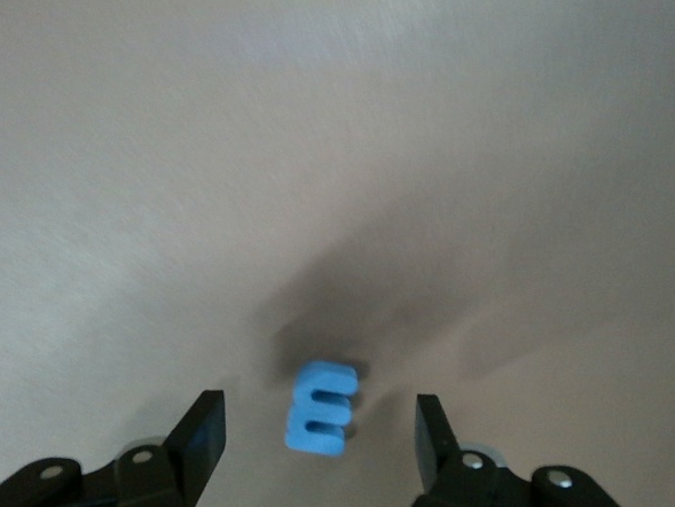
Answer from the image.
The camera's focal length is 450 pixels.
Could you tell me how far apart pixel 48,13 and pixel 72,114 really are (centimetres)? Close to 3.3 centimetres.
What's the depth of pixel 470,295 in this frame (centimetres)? Maybe 17.0 centimetres.
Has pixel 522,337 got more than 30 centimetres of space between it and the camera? Nope
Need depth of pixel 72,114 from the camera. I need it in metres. That's 0.158 metres.
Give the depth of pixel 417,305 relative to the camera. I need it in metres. About 0.171 metres.
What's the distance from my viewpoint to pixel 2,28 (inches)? About 6.0 inches from the camera.
